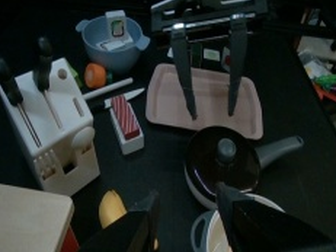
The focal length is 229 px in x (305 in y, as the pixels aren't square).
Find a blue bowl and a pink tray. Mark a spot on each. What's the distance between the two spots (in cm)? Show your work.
Blue bowl: pixel (112, 61), depth ≈ 43.3 cm
Pink tray: pixel (201, 98), depth ≈ 44.6 cm
Offset in the image plane ≈ 17.7 cm
Depth offset = 44.6 - 43.3 = 1.3 cm
Total distance = √(offset in the image plane² + depth offset²) = √(17.7² + 1.3²) = 17.7 cm
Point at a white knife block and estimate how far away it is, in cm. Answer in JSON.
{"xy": [48, 119], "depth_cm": 23.4}
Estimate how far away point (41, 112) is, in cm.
23.2
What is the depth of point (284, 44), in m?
0.591
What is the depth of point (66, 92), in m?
0.247
